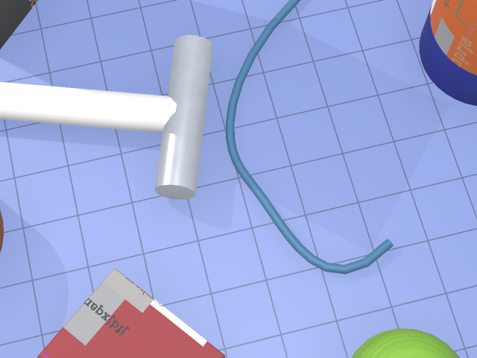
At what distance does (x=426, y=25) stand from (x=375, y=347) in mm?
234

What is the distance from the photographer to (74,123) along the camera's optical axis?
0.61 metres

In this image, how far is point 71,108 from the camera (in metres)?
0.61

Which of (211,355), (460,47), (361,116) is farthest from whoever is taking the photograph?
(361,116)

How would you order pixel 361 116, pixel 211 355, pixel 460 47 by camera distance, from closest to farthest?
pixel 211 355
pixel 460 47
pixel 361 116

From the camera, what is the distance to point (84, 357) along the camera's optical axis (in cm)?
54.1

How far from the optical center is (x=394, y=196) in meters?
0.61

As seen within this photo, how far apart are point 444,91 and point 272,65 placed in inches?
4.78

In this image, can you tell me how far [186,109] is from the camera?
60.3cm

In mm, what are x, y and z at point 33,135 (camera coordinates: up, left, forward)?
(30, 140, 625)

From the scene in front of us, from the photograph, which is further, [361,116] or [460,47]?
[361,116]

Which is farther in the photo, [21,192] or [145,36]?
[145,36]

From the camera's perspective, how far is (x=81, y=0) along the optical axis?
2.179 feet

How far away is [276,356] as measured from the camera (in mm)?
570

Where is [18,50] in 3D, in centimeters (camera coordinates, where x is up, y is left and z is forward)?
(9.1, 15.6, 64.9)

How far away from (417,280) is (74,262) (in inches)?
8.71

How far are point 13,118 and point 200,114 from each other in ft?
0.42

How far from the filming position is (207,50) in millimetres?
625

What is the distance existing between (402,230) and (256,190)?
9.9 cm

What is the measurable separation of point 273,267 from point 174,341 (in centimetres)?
8.6

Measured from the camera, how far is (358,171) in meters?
0.62

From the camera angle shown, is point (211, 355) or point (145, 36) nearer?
point (211, 355)

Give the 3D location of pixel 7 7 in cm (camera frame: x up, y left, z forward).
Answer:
(11.8, 15.9, 62.9)
